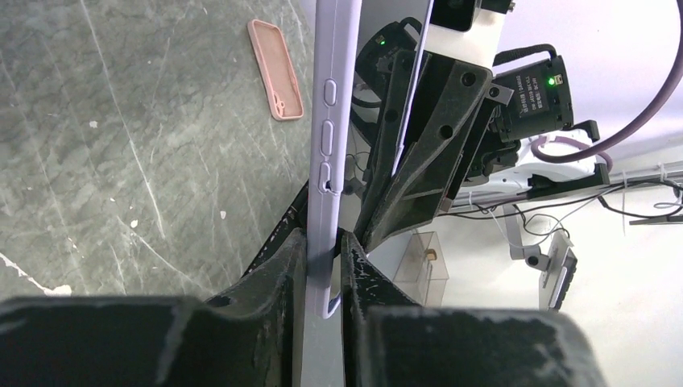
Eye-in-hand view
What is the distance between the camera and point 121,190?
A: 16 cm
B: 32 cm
B
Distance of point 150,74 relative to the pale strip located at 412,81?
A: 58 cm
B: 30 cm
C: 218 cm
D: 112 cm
B
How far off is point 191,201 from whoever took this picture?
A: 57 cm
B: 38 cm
B
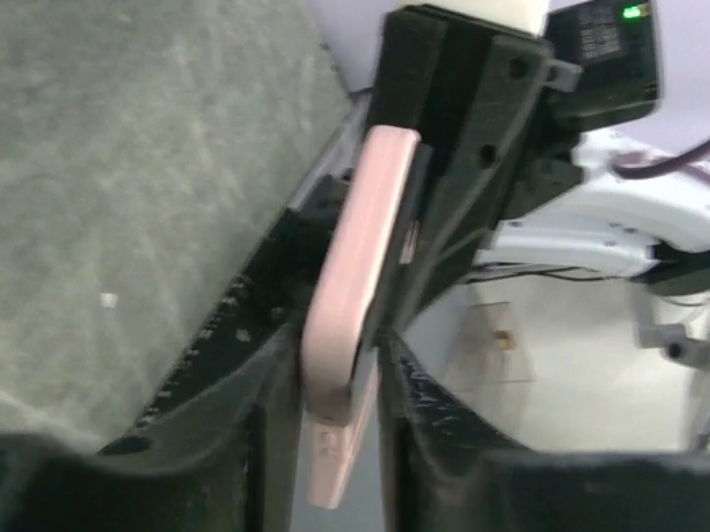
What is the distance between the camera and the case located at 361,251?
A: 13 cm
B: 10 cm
A
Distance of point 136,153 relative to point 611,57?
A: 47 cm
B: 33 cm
B
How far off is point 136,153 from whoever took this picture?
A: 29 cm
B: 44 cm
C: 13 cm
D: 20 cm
B
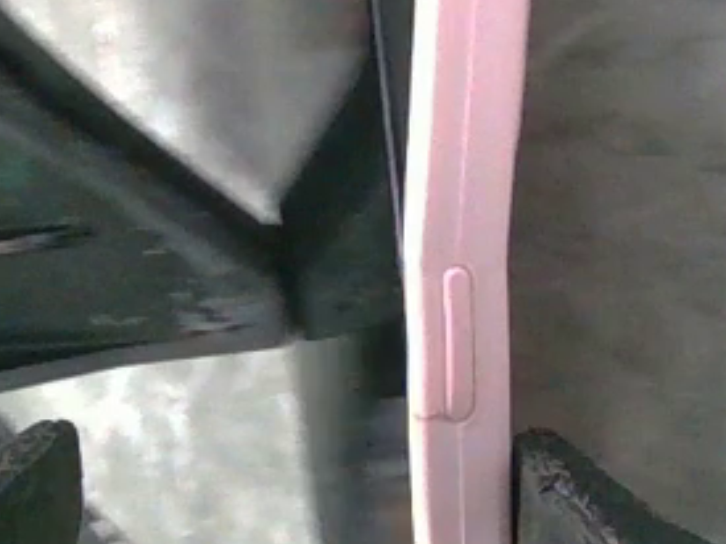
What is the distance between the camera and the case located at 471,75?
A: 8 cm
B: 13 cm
B
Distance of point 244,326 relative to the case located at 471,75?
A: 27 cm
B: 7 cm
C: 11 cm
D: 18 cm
B
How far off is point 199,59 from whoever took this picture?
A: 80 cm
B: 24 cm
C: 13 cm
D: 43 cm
B
